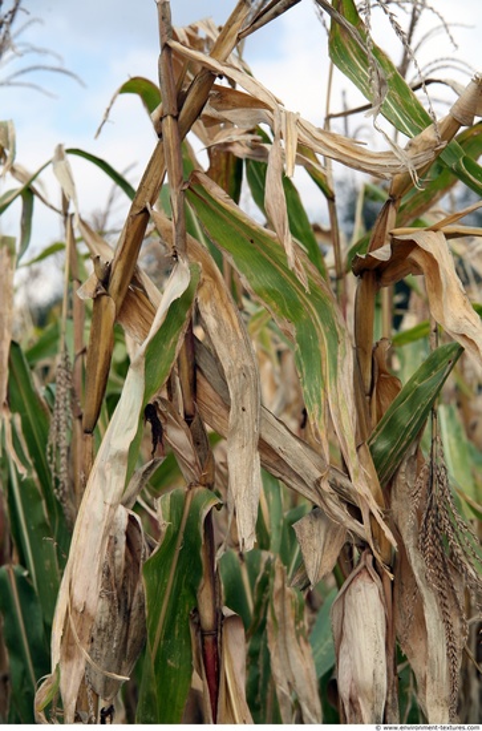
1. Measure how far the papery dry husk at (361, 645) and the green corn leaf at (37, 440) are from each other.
73 centimetres
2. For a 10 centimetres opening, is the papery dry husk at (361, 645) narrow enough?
Yes
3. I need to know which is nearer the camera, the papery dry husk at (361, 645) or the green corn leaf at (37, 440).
The papery dry husk
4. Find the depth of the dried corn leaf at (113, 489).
134 centimetres
